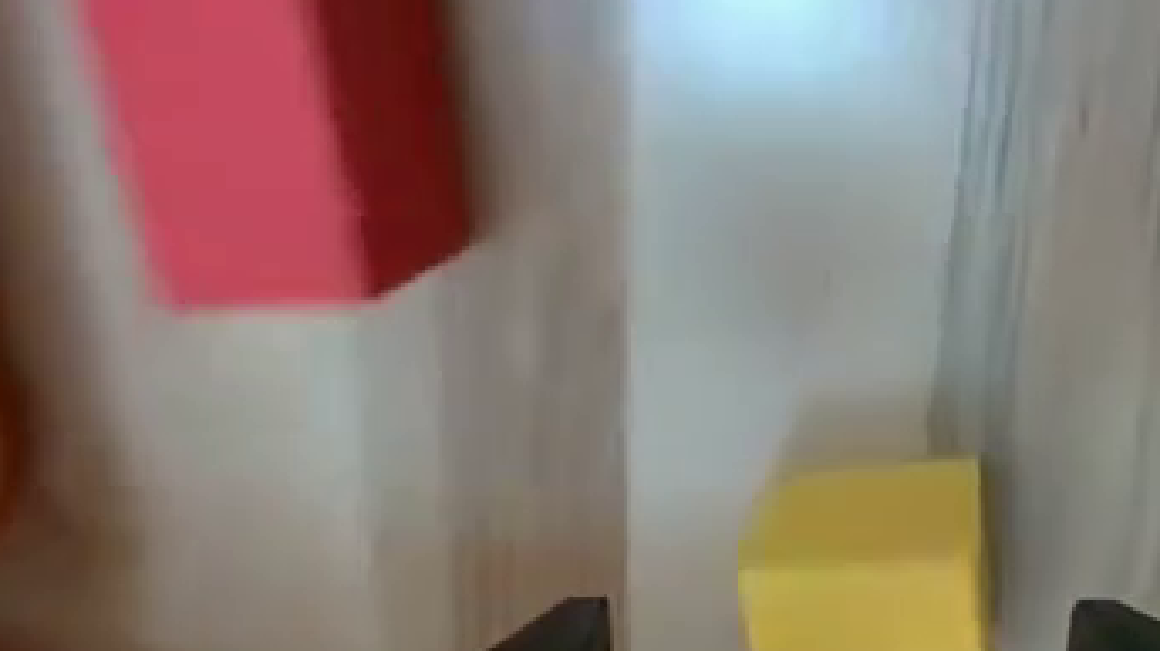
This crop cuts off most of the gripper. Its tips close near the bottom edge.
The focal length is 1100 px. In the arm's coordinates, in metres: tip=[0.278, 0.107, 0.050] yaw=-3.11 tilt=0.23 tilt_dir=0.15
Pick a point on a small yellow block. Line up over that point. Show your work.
Small yellow block: pixel (864, 612)
Where the gripper would land: (882, 531)
Error right in the image: about -0.001 m
Error up in the image: about -0.009 m
Image right, in the arm's axes = (cos(yaw), sin(yaw)) = (cos(-3.11), sin(-3.11)) = (-1.000, -0.032)
Image up, in the arm's axes = (-sin(yaw), cos(yaw)) = (0.032, -1.000)
Move = error right * image right + error up * image up = -0.001 * (-1.000, -0.032) + (-0.009) * (0.032, -1.000) = (0.001, 0.009) m
Target = tip + move = (0.278, 0.107) + (0.001, 0.009) = (0.279, 0.116) m
Length of the move = sqrt(0.001^2 + 0.009^2) = 0.009 m
Already lined up (within 0.02 m)? 0.009 < 0.02, so yes
